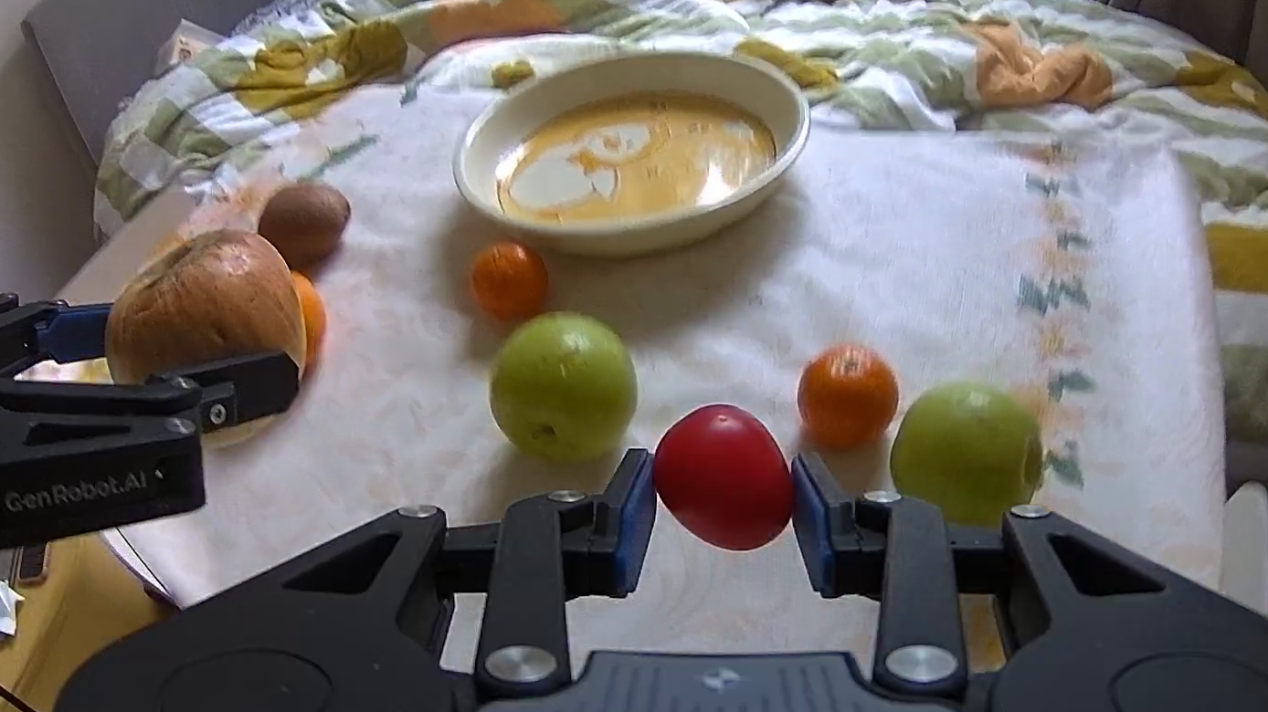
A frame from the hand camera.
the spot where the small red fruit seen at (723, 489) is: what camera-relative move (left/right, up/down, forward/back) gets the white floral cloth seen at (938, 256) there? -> left: 10.5 centimetres; down: 6.0 centimetres; back: 18.6 centimetres
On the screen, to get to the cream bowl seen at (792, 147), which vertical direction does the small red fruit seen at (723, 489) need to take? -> up
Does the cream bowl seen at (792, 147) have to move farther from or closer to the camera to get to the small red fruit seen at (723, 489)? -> closer
